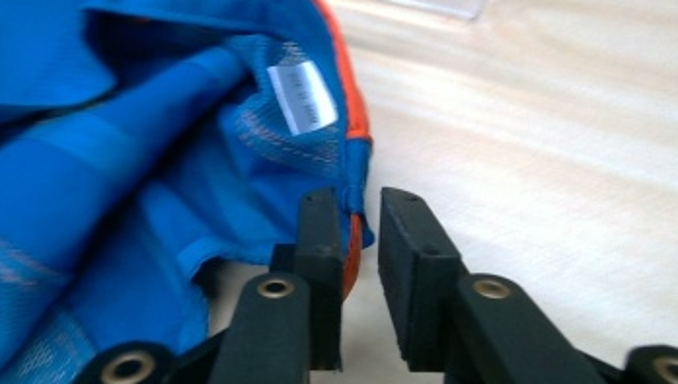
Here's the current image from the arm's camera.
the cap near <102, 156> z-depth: 11.5 centimeters
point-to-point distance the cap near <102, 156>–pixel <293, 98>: 6.1 centimeters
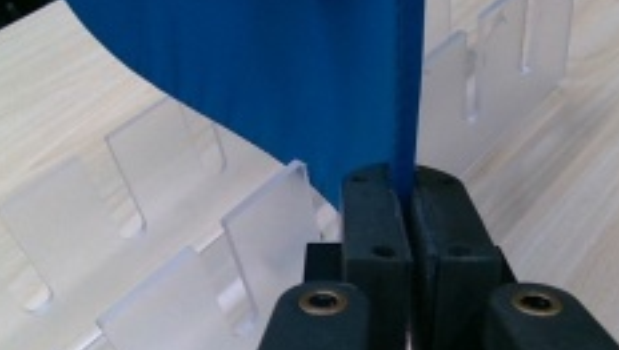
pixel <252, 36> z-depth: 17.5 centimeters
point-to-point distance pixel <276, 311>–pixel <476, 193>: 17.5 centimeters
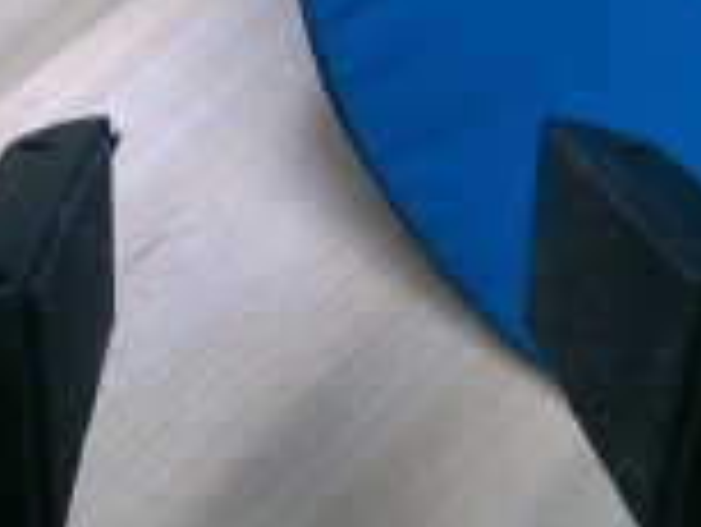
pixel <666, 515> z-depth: 8.1 centimeters
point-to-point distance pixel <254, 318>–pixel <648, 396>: 7.5 centimeters
